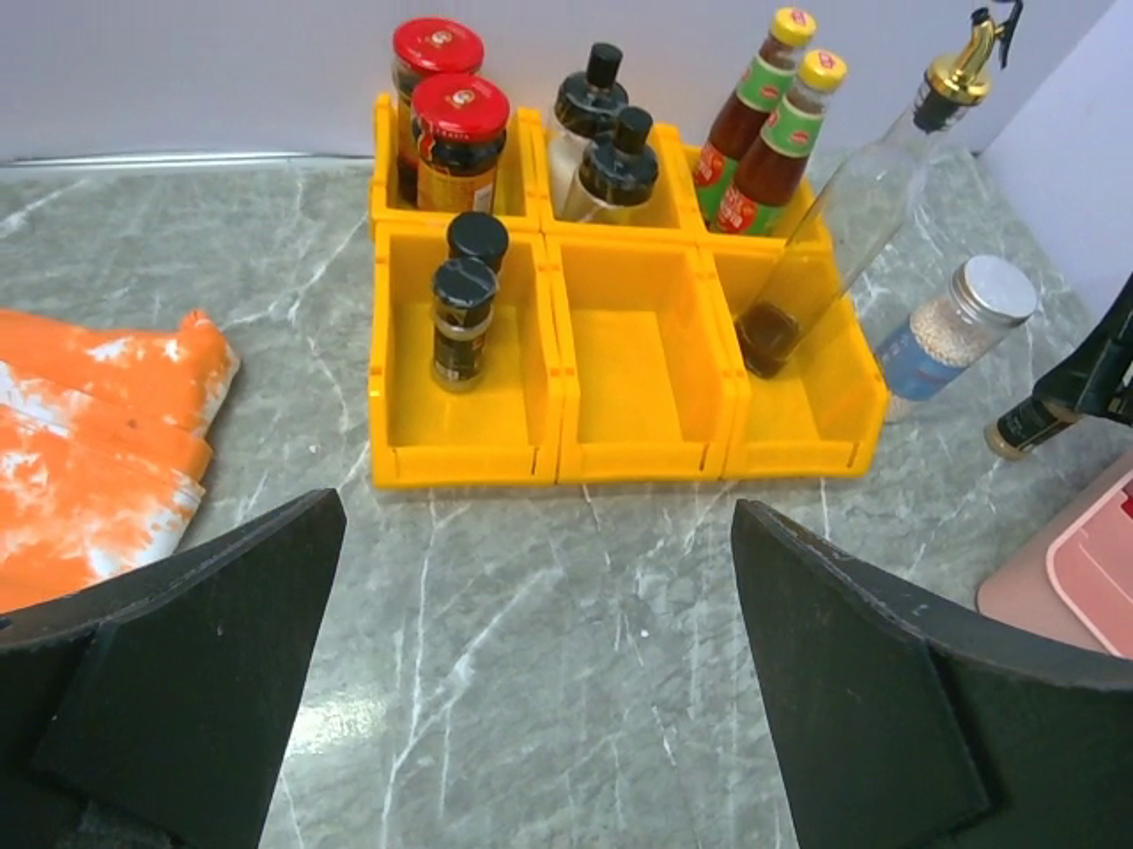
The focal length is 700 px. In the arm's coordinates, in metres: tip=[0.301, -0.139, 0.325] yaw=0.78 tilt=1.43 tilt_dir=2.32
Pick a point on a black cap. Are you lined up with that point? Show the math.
Black cap: at (478, 234)
Going straight down, the gripper lands at: (442, 724)
Offset right in the picture ≈ -0.014 m, ignoring height (the point only appears right of the landing spot because of the viewpoint)
Offset up in the picture ≈ 0.283 m
Picture right, in the arm's axes = (cos(yaw), sin(yaw)) = (cos(0.78), sin(0.78)) = (0.711, 0.703)
Picture up, in the arm's axes = (-sin(yaw), cos(yaw)) = (-0.703, 0.711)
Move = offset right × picture right + offset up × picture up = -0.014 × (0.711, 0.703) + 0.283 × (-0.703, 0.711) = (-0.209, 0.191) m
Target = tip + move = (0.301, -0.139) + (-0.209, 0.191) = (0.092, 0.052) m
Distance to move = √((-0.209)² + 0.191²) = 0.283 m
Lined up (within 0.02 m)? 0.283 ≥ 0.02, so no
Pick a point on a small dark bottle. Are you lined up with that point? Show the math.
Small dark bottle: at (466, 287)
Going straight down, the gripper lands at: (442, 724)
Offset right in the picture ≈ -0.018 m, ignoring height (the point only appears right of the landing spot because of the viewpoint)
Offset up in the picture ≈ 0.236 m
Picture right, in the arm's axes = (cos(yaw), sin(yaw)) = (cos(0.78), sin(0.78)) = (0.711, 0.703)
Picture up, in the arm's axes = (-sin(yaw), cos(yaw)) = (-0.703, 0.711)
Move = offset right × picture right + offset up × picture up = -0.018 × (0.711, 0.703) + 0.236 × (-0.703, 0.711) = (-0.179, 0.155) m
Target = tip + move = (0.301, -0.139) + (-0.179, 0.155) = (0.122, 0.016) m
Distance to move = √((-0.179)² + 0.155²) = 0.237 m
Lined up (within 0.02 m)? 0.237 ≥ 0.02, so no
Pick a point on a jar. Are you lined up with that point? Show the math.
Jar: at (462, 114)
Going straight down, the gripper lands at: (442, 724)
Offset right in the picture ≈ -0.035 m, ignoring height (the point only appears right of the landing spot because of the viewpoint)
Offset up in the picture ≈ 0.355 m
Picture right, in the arm's axes = (cos(yaw), sin(yaw)) = (cos(0.78), sin(0.78)) = (0.711, 0.703)
Picture up, in the arm's axes = (-sin(yaw), cos(yaw)) = (-0.703, 0.711)
Move = offset right × picture right + offset up × picture up = -0.035 × (0.711, 0.703) + 0.355 × (-0.703, 0.711) = (-0.274, 0.228) m
Target = tip + move = (0.301, -0.139) + (-0.274, 0.228) = (0.027, 0.089) m
Distance to move = √((-0.274)² + 0.228²) = 0.356 m
Lined up (within 0.02 m)? 0.356 ≥ 0.02, so no
